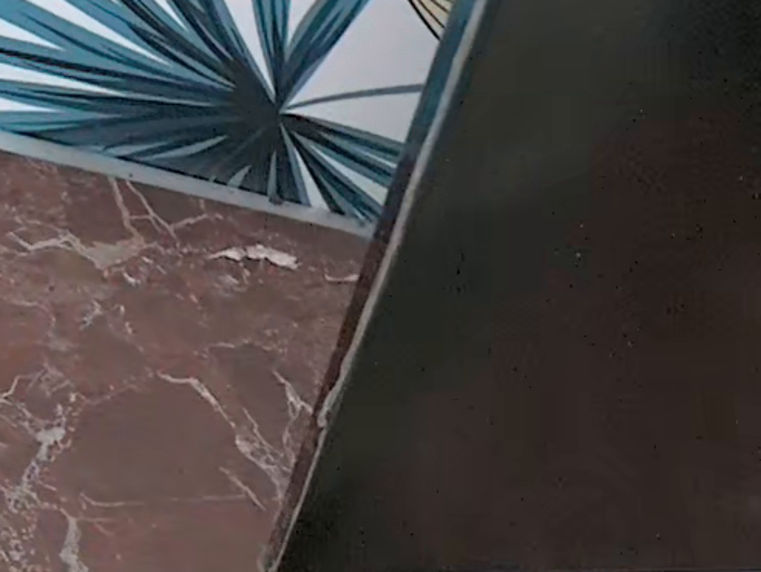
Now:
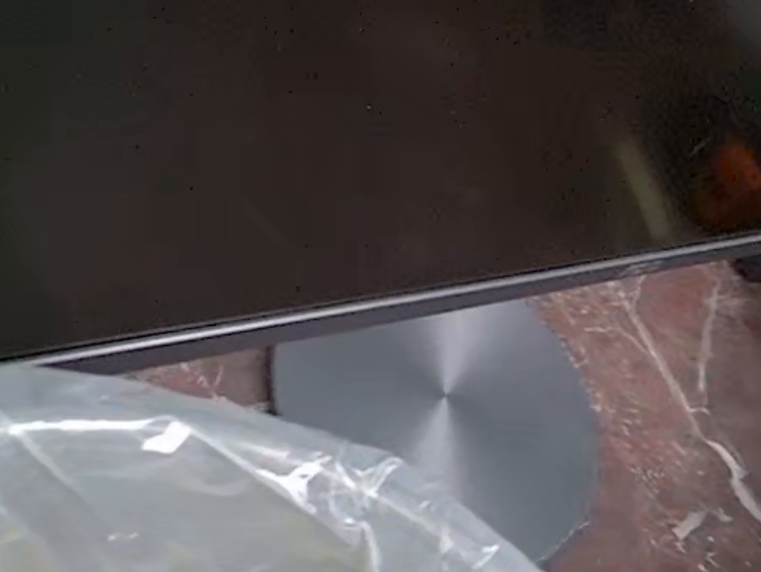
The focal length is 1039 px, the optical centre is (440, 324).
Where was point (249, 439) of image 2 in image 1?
out of view
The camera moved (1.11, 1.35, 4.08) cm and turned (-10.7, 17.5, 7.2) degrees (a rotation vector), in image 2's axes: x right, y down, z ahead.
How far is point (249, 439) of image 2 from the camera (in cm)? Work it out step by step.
In image 1: out of view, so can't triangulate
Estimated depth ≈ 20.1 cm
